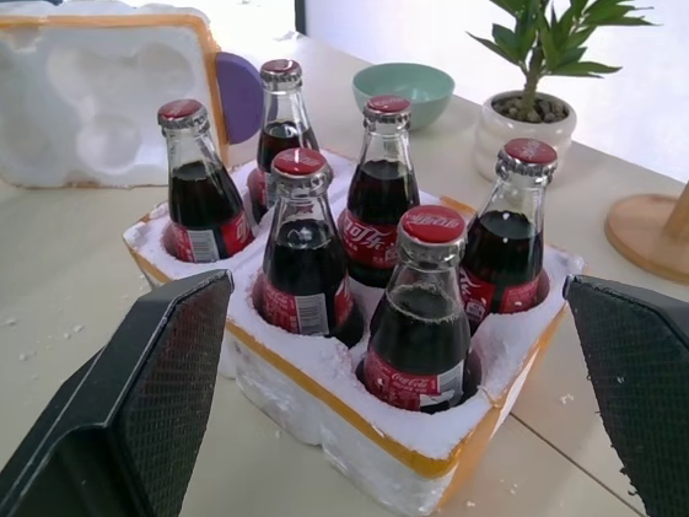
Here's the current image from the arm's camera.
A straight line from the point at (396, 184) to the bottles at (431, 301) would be 4.1 in long.
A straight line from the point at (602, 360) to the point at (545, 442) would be 10.4 in long.
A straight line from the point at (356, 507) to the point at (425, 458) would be 4.2 in long.
